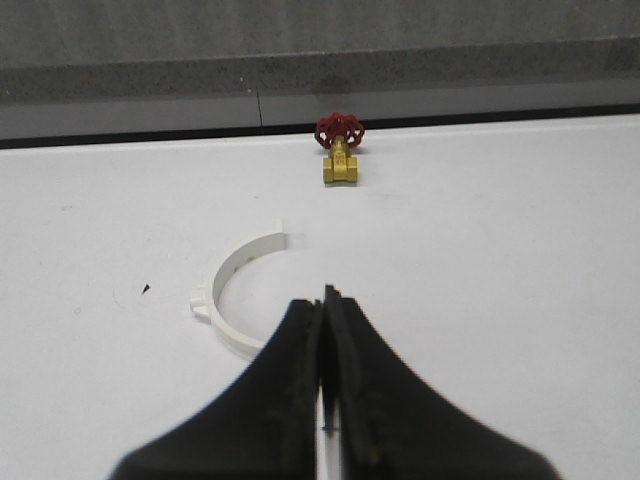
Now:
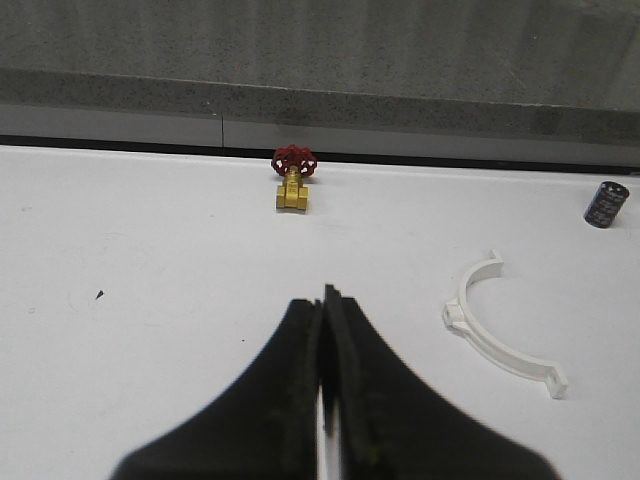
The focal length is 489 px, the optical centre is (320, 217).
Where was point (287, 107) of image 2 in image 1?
[326, 73]
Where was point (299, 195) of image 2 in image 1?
[348, 166]
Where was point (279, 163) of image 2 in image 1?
[323, 135]
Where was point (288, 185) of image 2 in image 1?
[335, 156]
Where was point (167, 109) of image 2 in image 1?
[200, 91]
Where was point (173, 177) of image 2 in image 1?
[213, 162]
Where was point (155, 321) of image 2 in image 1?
[205, 313]
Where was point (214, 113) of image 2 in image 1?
[249, 89]
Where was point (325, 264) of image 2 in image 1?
[381, 240]
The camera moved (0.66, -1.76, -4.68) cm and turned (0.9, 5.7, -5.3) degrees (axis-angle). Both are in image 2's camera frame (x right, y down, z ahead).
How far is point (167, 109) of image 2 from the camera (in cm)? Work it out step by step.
Same point in image 1: (200, 91)
Lens distortion: small
With the camera's turn undone = (200, 91) rotated by (-0.9, -5.7, 5.3) degrees = (160, 83)
Shift in y = 83 − 109 = -26 px
Pixels from centre = 83 − 217 = -134 px
Depth = (focal length × move down − pixels from centre × move ahead) / shift = (489 × (-1.76) − (-134) × (-4.68)) / (-26) = (-860.64 − 627.12) / (-26) = -1487.76 / (-26) = 57.2 cm
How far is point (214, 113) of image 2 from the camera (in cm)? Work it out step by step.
Same point in image 1: (249, 89)
Lens distortion: small
With the camera's turn undone = (249, 89) rotated by (-0.9, -5.7, 5.3) degrees = (211, 87)
Shift in y = 87 − 113 = -26 px
Pixels from centre = 87 − 217 = -130 px
Depth = (focal length × move down − pixels from centre × move ahead) / shift = (489 × (-1.76) − (-130) × (-4.68)) / (-26) = (-860.64 − 608.4) / (-26) = -1469.04 / (-26) = 56.5 cm
